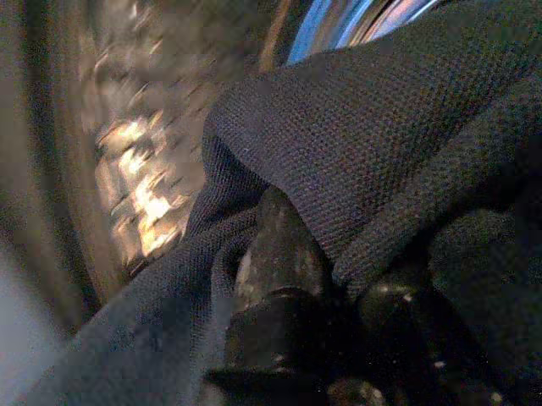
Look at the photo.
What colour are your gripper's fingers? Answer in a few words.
Black, with some lighter scuffs
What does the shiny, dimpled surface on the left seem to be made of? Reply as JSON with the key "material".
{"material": "metal"}
Where along the depth axis is the dark garment at [364, 144], counting from the camera (inches)? A rough figure will do.
2 in
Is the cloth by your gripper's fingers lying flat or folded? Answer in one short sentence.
The cloth is folded and bunched up.
How far does the spot at pixel [330, 123] lie from the point of view of this shot (inches)? A rough figure will do.
2 in
